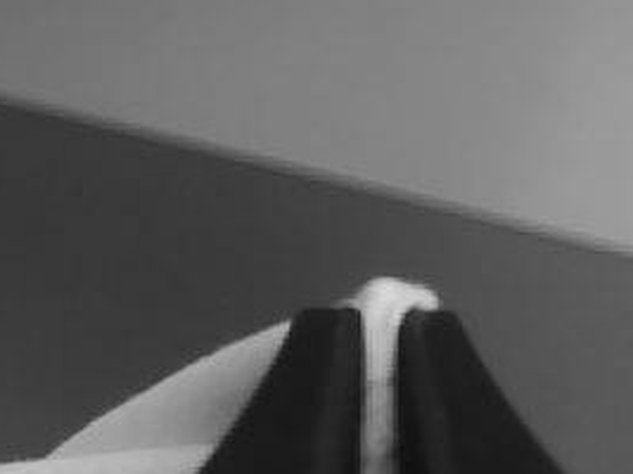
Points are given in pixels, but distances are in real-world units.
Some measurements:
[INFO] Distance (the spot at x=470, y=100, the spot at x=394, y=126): 0.5ft
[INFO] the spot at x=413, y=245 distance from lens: 2.6ft
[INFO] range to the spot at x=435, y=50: 7.0ft
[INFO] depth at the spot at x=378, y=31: 7.1ft
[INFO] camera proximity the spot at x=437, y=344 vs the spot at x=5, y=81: the spot at x=437, y=344
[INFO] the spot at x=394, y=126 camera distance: 6.6ft
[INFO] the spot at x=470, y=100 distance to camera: 6.7ft
